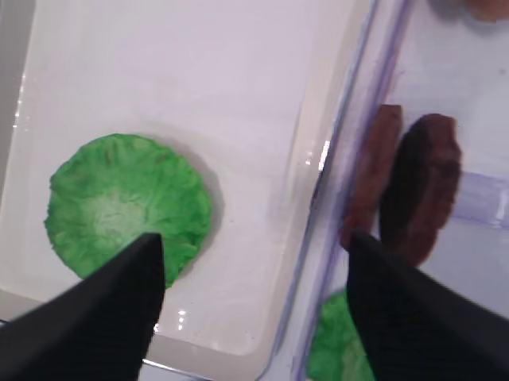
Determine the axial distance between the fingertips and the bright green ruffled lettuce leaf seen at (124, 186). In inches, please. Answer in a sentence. Ignoring sideways offset, the bright green ruffled lettuce leaf seen at (124, 186) is ahead of the fingertips along the tool axis by 6.2 in.
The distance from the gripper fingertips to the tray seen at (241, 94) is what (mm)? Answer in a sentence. From the fingertips, the distance to the tray seen at (241, 94) comes to 187 mm.
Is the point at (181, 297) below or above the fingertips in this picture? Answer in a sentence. The point at (181, 297) appears below the fingertips in the picture.
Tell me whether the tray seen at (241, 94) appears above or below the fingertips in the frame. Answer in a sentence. In the frame, the tray seen at (241, 94) is above the fingertips.
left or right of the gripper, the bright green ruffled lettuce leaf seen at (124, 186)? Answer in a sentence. The side of the gripper that the bright green ruffled lettuce leaf seen at (124, 186) is on is the left.
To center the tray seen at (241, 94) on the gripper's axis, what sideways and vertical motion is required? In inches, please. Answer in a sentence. To center the tray seen at (241, 94) on the tool axis, the gripper moves 0.4 in left and 0.8 in up.
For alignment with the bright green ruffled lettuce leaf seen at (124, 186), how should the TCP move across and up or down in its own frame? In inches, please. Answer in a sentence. The in-plane displacement from the gripper axis to the bright green ruffled lettuce leaf seen at (124, 186) amounts to 3.7 in left and 1.6 in down.
